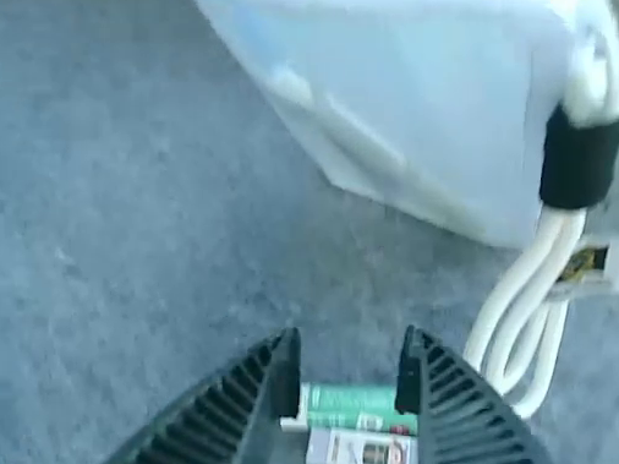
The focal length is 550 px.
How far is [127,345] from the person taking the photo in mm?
290

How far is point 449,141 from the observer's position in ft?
0.630

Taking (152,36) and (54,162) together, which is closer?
(54,162)

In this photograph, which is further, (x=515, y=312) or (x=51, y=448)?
(x=51, y=448)

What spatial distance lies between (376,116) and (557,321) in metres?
0.097

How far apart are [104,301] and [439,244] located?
186 millimetres

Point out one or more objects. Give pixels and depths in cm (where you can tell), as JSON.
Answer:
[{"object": "stationery", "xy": [356, 424], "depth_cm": 24.0}, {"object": "black band", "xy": [579, 157]}, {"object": "white cord", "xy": [533, 314]}]

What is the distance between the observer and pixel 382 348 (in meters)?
0.273

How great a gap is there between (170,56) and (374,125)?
26.7 centimetres

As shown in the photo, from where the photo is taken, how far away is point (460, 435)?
0.090 m

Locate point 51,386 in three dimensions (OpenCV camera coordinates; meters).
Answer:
(-0.128, 0.077, 0.283)

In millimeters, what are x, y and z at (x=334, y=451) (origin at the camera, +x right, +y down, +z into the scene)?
(11, 94, 236)

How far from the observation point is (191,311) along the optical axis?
0.975 ft

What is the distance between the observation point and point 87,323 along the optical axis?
300 millimetres

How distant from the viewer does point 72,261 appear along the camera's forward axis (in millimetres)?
324

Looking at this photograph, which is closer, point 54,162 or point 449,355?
point 449,355

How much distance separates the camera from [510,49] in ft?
0.432

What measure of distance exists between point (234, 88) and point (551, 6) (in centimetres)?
29.9
